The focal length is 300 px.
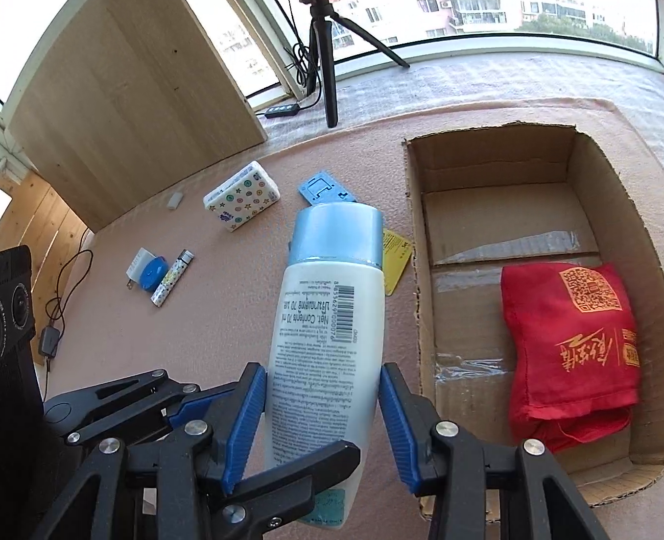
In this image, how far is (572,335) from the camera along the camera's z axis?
0.399 feet

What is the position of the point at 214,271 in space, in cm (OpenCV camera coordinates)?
(-13.5, 0.1, 32.9)

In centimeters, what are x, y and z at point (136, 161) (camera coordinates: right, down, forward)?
(-35.9, -21.0, 45.3)

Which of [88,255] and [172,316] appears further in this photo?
[88,255]

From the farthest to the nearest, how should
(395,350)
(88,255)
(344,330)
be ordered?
(88,255), (395,350), (344,330)

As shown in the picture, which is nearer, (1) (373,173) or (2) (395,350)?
(2) (395,350)

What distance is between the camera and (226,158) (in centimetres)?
46.1

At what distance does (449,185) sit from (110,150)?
1.877ft

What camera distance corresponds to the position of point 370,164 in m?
0.318

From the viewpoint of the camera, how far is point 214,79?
350 millimetres

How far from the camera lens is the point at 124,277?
1.381 ft

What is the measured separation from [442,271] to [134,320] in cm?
38.9

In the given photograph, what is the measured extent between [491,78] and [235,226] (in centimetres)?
42.3

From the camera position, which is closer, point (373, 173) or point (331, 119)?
point (373, 173)

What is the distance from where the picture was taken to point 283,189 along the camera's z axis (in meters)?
0.351

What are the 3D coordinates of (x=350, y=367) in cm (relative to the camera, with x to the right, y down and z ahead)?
(0.7, 3.4, 10.1)

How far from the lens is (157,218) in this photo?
0.460 m

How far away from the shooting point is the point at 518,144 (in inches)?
7.98

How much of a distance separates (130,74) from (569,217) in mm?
593

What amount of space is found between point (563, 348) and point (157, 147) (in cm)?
58.6

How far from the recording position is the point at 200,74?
34.1 cm

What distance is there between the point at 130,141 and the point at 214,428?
55.1 centimetres

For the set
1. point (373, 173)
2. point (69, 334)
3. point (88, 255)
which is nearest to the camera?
point (373, 173)
